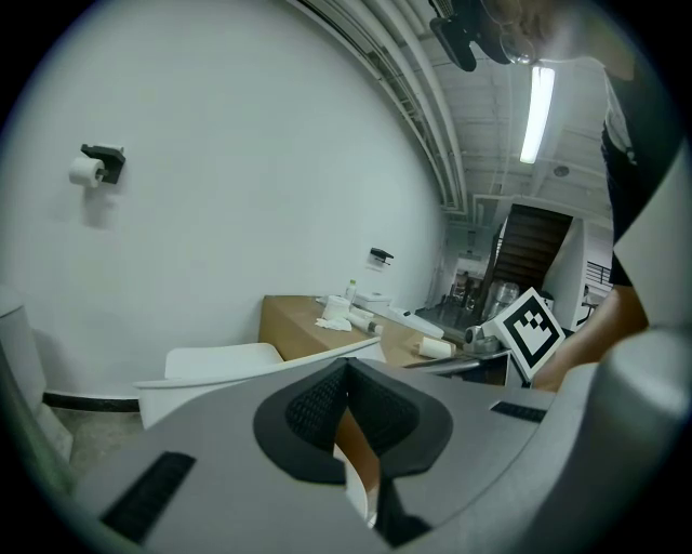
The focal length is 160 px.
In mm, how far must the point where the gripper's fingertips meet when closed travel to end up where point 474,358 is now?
135

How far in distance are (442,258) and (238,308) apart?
13.631 feet

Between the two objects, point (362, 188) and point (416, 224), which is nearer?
point (362, 188)

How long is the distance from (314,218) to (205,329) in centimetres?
79.0

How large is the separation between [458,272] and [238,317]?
179.47 inches

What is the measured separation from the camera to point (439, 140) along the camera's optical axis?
1317 millimetres

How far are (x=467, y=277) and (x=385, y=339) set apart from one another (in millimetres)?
4144

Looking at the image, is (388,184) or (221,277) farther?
(388,184)

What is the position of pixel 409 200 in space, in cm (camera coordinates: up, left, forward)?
(89.9, -74.9, 170.8)

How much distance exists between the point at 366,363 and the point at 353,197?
115.2 cm

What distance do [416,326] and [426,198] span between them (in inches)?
70.92

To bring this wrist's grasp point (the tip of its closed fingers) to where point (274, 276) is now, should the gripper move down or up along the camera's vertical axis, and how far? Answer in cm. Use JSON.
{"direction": "up", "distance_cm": 6.6}

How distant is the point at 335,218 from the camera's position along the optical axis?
3.299 ft

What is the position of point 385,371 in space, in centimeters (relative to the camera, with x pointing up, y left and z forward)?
(-5.4, -2.4, 8.6)

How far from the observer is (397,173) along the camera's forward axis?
1.410 meters

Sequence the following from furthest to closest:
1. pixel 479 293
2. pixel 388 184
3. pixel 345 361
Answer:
pixel 479 293 > pixel 388 184 > pixel 345 361

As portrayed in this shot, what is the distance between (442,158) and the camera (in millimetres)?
1580

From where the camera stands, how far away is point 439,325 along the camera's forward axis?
2.482m

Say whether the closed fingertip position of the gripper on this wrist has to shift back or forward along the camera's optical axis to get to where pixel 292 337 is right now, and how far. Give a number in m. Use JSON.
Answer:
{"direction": "forward", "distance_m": 0.457}

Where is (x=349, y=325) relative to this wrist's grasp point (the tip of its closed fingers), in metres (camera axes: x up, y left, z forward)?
(-0.144, -0.017, 0.575)

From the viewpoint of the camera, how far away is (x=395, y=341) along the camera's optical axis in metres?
0.629

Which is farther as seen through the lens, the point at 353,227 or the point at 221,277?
the point at 353,227

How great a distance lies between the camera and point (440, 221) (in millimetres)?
2884

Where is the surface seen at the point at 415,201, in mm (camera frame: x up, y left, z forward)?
(965, -897, 1847)

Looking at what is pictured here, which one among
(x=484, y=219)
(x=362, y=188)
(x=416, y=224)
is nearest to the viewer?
(x=362, y=188)

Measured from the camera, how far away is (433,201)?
234.3 cm

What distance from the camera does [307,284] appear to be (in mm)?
973
